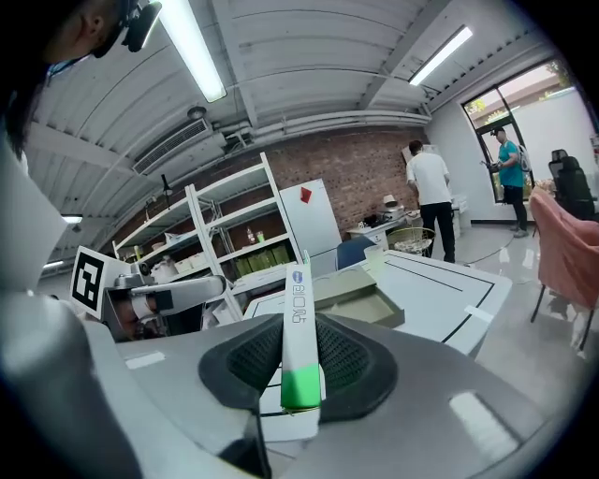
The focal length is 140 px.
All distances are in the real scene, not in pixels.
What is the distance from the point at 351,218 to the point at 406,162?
1.781 metres

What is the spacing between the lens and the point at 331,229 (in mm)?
1693

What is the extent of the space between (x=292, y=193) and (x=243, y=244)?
1.181 meters

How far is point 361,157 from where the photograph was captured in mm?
2249

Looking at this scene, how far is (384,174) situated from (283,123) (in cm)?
199.4

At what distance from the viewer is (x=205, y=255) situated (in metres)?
1.562

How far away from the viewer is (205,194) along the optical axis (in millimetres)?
1559

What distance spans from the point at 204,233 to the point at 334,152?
2395 mm

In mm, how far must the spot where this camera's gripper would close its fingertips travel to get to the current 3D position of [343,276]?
466

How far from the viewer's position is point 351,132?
2.195 metres

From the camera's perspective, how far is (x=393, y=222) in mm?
1748

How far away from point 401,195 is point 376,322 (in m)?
3.020

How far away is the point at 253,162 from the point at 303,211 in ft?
4.502

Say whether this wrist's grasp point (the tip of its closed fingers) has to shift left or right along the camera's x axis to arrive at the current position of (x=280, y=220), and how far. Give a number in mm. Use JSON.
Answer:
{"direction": "left", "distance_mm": 303}

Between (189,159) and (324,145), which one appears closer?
(189,159)

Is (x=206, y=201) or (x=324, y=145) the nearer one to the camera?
(x=206, y=201)

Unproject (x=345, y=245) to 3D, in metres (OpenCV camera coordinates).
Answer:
(0.399, 0.015, 1.197)

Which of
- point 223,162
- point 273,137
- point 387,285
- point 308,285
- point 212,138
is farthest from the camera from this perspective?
point 223,162

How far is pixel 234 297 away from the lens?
5.501ft

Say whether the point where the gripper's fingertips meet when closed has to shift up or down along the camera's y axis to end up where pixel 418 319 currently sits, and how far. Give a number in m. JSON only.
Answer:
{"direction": "down", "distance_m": 0.126}

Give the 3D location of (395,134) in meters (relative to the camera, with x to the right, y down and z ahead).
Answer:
(2.053, -2.360, 2.250)

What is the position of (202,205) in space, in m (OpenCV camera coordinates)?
(-1.478, -0.588, 1.875)

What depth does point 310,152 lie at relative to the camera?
7.139 feet

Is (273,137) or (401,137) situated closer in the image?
(273,137)

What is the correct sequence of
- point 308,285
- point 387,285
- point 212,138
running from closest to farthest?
point 308,285
point 387,285
point 212,138

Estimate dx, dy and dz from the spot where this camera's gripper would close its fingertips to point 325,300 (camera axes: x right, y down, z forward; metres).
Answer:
(0.087, 0.127, 0.321)

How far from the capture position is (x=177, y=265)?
1.564 metres
